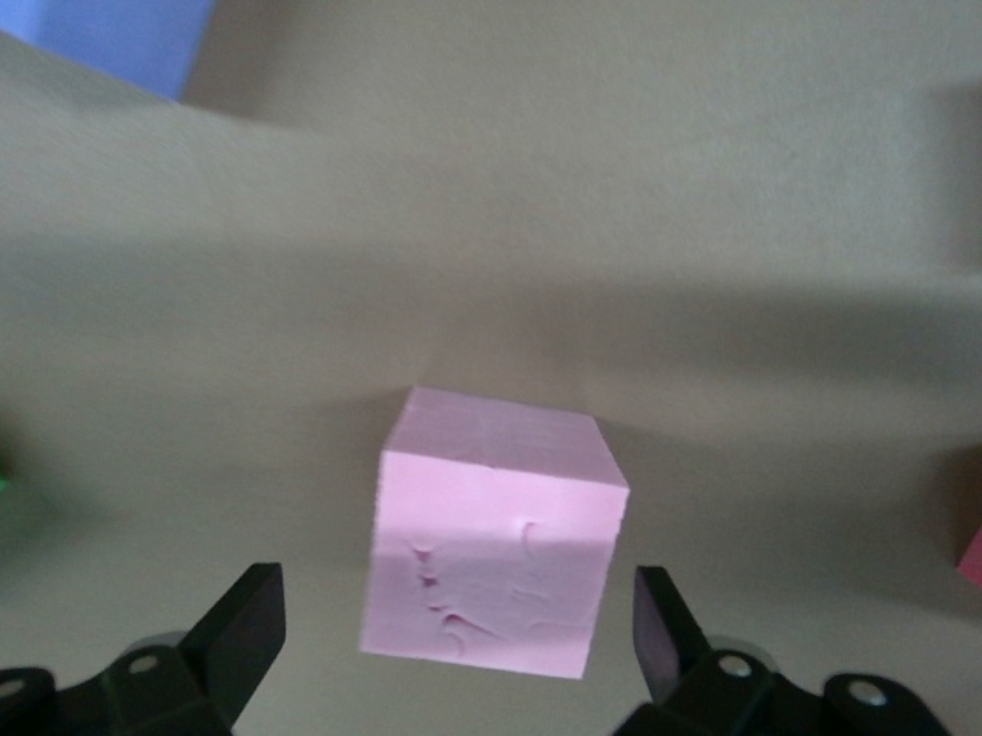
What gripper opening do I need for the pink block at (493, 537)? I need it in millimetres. Roughly 62 millimetres
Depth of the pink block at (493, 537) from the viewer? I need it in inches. Roughly 6.0 inches
